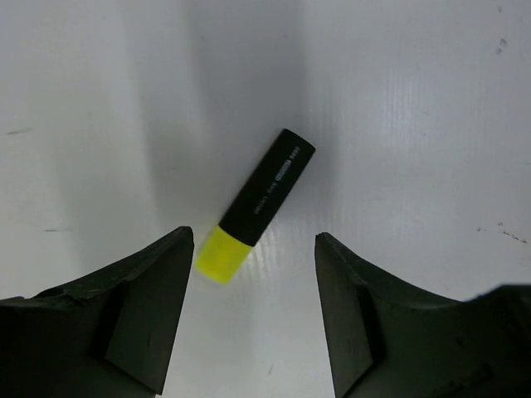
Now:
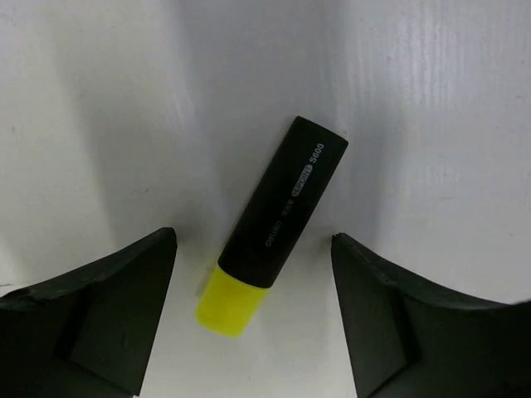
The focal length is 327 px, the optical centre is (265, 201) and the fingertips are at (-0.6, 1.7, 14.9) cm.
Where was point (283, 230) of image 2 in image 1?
[267, 203]
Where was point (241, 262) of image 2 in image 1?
[236, 225]
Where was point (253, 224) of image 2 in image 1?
[247, 197]
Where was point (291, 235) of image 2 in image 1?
[272, 208]
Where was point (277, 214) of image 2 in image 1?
[264, 191]
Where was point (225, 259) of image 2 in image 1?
[225, 222]
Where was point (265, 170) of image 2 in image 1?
[259, 162]
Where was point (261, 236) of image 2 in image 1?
[252, 206]
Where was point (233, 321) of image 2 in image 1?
[227, 270]
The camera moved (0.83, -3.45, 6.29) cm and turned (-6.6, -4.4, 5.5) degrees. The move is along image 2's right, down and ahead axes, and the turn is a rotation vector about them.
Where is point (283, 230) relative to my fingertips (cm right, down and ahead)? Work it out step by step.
Match in image 1: (267, 203)
Lens distortion: small
With the camera's turn undone = (267, 203) rotated by (6.6, 4.4, -5.5) degrees = (291, 164)
Shift in y = 164 - 230 = -66 px
Pixels from centre = 164 - 201 = -37 px
Depth = (focal length * move down - pixels from centre * move ahead) / shift = (327 * (-3.45) - (-37) * 6.29) / (-66) = (-1128.15 - (-232.73)) / (-66) = -895.42 / (-66) = 13.6 cm
Right of the camera = (x - centre x) * depth / focal length = (283 - 265) * 13.6 / 327 = 0.7 cm
Down from the camera = (y - centre y) * depth / focal length = (230 - 201) * 13.6 / 327 = 1.2 cm
From the fingertips = (right, down, depth) - fingertips = (0.7, 1.2, 13.6) - (-0.6, 1.7, 14.9) = (1.3, -0.5, -1.3) cm
Between the fingers? maybe
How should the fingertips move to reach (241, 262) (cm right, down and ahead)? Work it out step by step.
Match in image 1: (236, 225)
Lens distortion: small
With the camera's turn undone = (236, 225) rotated by (6.6, 4.4, -5.5) degrees = (262, 189)
Shift in y = 189 - 262 = -73 px
Pixels from centre = 189 - 201 = -12 px
Depth = (focal length * move down - pixels from centre * move ahead) / shift = (327 * (-3.45) - (-12) * 6.29) / (-73) = (-1128.15 - (-75.48)) / (-73) = -1052.67 / (-73) = 14.4 cm
Right of the camera = (x - centre x) * depth / focal length = (241 - 265) * 14.4 / 327 = -1.1 cm
Down from the camera = (y - centre y) * depth / focal length = (262 - 201) * 14.4 / 327 = 2.7 cm
From the fingertips = (right, down, depth) - fingertips = (-1.1, 2.7, 14.4) - (-0.6, 1.7, 14.9) = (-0.5, 1.0, -0.5) cm
Between the fingers? yes
